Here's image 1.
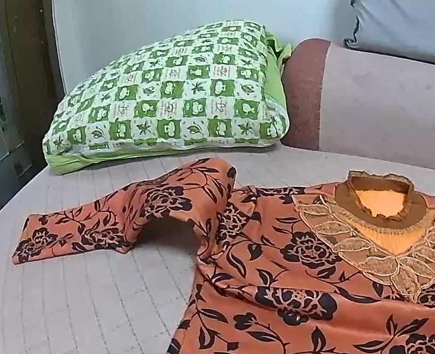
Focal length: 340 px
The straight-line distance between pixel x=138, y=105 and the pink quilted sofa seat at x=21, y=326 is 43.4 centimeters.
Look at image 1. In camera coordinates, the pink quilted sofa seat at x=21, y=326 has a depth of 33.7 centimeters.
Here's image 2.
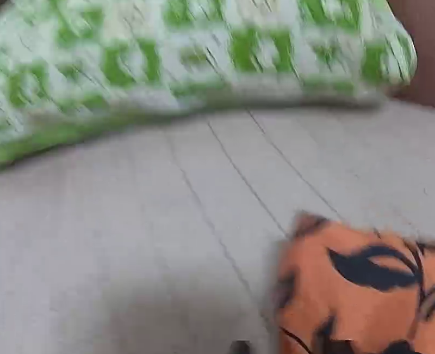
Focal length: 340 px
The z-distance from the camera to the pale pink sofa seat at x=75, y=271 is 19.6 centimeters.
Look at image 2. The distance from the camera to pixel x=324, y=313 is 11.8 centimeters.
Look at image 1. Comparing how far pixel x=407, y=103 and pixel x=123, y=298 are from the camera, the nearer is pixel x=123, y=298.
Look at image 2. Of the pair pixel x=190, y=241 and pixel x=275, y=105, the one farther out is pixel x=275, y=105.
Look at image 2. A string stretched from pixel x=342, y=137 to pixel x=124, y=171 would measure 18.6 centimeters.
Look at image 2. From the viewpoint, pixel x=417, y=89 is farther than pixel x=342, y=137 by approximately 4.2 centimeters.
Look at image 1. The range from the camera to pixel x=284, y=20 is 90.3 centimeters.
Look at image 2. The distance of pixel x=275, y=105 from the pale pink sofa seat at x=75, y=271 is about 23.4 centimeters.
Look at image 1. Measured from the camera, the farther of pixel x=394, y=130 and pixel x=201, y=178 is pixel x=394, y=130.
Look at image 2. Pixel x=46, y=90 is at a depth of 26.8 centimeters.
